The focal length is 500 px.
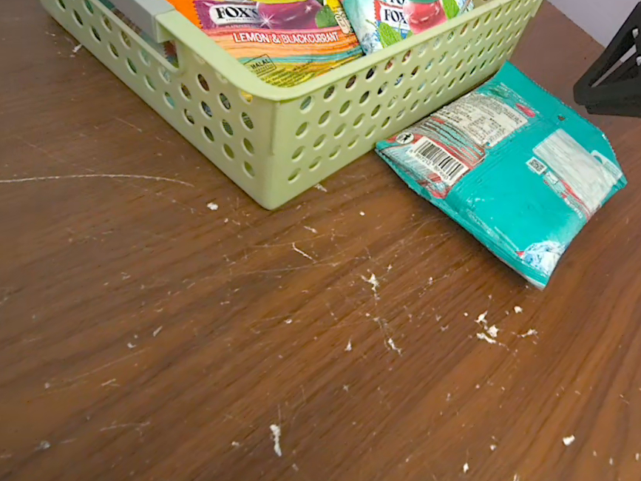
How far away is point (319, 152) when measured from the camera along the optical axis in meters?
0.286

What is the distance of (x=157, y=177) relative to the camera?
301 millimetres

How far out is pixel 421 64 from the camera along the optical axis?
299 mm

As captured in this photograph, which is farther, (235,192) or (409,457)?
(235,192)

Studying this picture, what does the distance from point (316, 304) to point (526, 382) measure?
117 mm

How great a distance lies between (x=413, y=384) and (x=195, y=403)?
95mm

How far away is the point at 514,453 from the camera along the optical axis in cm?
22.9

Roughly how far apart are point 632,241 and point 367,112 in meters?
0.214

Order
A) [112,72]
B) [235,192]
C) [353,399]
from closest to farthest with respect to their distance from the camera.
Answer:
[353,399]
[235,192]
[112,72]

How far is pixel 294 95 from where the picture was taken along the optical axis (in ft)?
0.759

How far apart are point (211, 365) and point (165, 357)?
19mm

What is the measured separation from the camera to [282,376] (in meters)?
0.243

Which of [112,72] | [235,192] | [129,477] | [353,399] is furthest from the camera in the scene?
[112,72]

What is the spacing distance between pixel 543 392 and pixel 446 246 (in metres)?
0.097

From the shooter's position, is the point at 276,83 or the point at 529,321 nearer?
the point at 529,321

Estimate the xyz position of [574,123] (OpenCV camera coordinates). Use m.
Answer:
(0.199, -0.086, 0.353)

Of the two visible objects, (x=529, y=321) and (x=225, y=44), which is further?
(x=225, y=44)

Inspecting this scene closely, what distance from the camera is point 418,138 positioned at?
0.313m

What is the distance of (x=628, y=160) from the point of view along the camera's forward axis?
376mm

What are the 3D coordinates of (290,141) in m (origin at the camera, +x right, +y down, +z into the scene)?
(-0.012, -0.045, 0.258)

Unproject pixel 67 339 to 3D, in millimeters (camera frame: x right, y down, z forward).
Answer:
(-97, 37, 247)

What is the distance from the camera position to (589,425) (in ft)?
0.782
